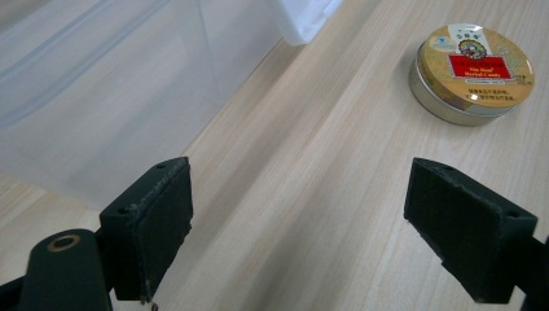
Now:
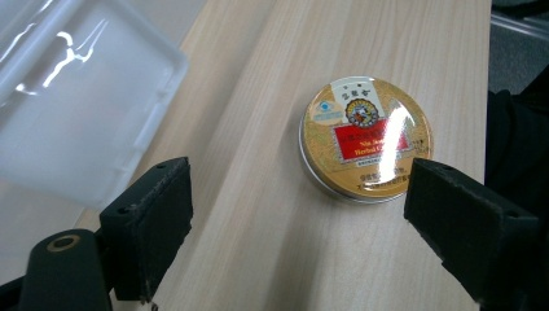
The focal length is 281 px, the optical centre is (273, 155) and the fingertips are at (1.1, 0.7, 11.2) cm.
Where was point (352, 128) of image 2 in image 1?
[463, 58]
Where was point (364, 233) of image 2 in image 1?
[459, 146]
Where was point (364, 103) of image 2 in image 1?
[475, 43]
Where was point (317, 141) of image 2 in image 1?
[435, 61]
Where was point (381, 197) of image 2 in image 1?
[486, 106]
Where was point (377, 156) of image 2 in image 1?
[483, 79]
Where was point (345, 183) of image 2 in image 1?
[455, 91]
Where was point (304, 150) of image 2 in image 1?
[422, 66]
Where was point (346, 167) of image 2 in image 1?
[457, 81]
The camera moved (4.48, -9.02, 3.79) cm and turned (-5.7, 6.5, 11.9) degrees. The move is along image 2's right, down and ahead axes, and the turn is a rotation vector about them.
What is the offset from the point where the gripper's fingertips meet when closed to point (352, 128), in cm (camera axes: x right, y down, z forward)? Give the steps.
Same point in image 1: (463, 58)
Lens distortion: small
Corrected for the turn = (463, 58) rotated by (5.7, -6.5, -11.9) degrees = (401, -1)
Shift in y = -1 - 128 = -129 px
Pixels from centre = -1 - 155 = -156 px
Depth = (focal length * move down - pixels from centre * move ahead) / shift = (281 * (-9.02) - (-156) * 3.79) / (-129) = (-2534.62 - (-591.24)) / (-129) = -1943.38 / (-129) = 15.1 cm
Right of the camera = (x - centre x) * depth / focal length = (352 - 273) * 15.1 / 281 = 4.2 cm
Down from the camera = (y - centre y) * depth / focal length = (128 - 155) * 15.1 / 281 = -1.5 cm
Offset = (right, down, depth) - fingertips = (4.2, -1.5, 15.1) - (1.1, 0.7, 11.2) = (3.1, -2.2, 3.9) cm
If I closed now, would that point be between the fingertips? no
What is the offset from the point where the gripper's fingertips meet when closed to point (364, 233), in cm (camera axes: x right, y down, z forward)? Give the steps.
Same point in image 1: (459, 146)
Lens distortion: small
Corrected for the turn = (459, 146) rotated by (5.7, -6.5, -11.9) degrees = (410, 86)
Shift in y = 86 - 233 = -147 px
Pixels from centre = 86 - 155 = -69 px
Depth = (focal length * move down - pixels from centre * move ahead) / shift = (281 * (-9.02) - (-69) * 3.79) / (-147) = (-2534.62 - (-261.51)) / (-147) = -2273.11 / (-147) = 15.5 cm
Right of the camera = (x - centre x) * depth / focal length = (364 - 273) * 15.5 / 281 = 5.0 cm
Down from the camera = (y - centre y) * depth / focal length = (233 - 155) * 15.5 / 281 = 4.3 cm
Offset = (right, down, depth) - fingertips = (5.0, 4.3, 15.5) - (1.1, 0.7, 11.2) = (3.9, 3.6, 4.3) cm
If I closed now, would that point be between the fingertips? no
